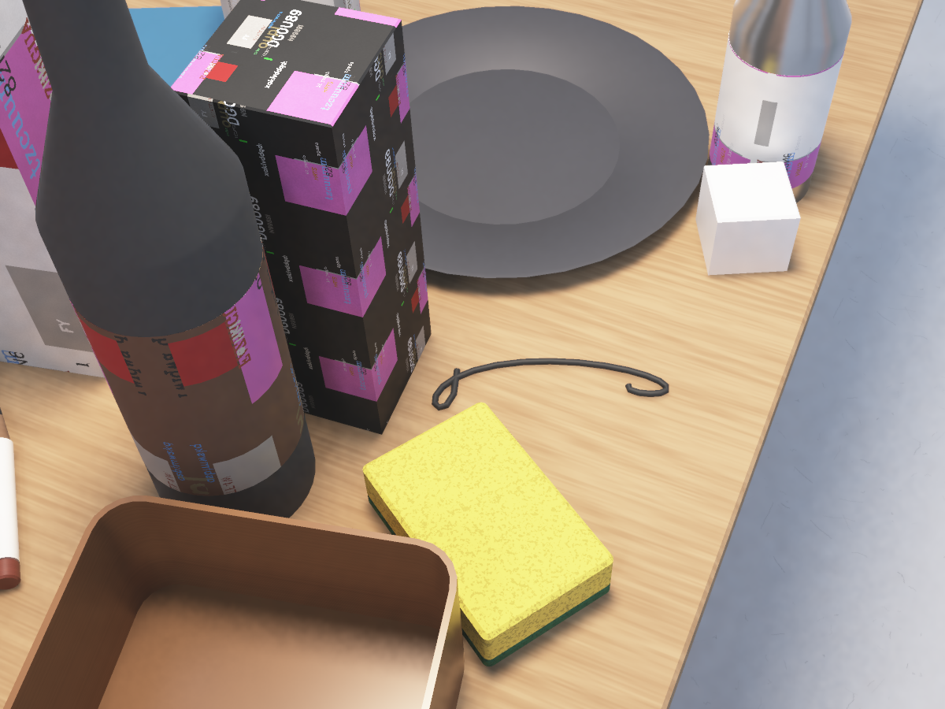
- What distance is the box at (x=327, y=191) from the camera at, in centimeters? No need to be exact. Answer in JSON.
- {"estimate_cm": 46}
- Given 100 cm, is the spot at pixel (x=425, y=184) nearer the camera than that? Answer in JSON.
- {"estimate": true}
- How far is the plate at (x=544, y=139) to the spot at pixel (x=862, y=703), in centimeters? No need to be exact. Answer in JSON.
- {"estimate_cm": 71}
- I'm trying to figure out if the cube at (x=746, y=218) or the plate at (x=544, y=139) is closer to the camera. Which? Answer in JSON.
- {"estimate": "cube"}
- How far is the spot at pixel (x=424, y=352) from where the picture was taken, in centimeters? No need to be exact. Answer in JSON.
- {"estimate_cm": 62}
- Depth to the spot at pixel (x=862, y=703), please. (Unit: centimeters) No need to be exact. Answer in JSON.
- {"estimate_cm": 113}
